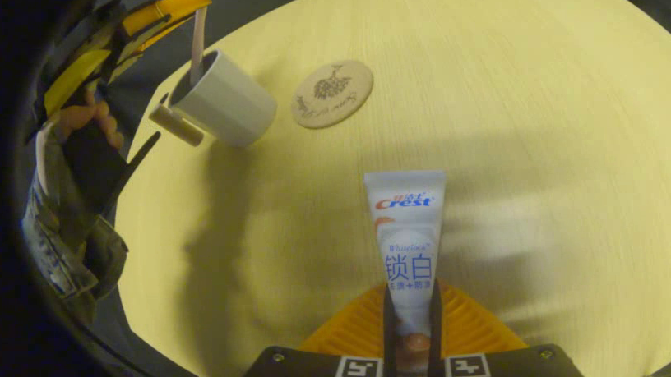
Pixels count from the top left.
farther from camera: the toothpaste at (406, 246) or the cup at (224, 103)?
the cup
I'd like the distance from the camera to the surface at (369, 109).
22 cm
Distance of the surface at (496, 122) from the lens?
17 cm
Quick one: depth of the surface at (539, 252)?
13 cm
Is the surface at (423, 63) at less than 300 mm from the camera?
yes
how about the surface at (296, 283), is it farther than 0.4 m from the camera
no
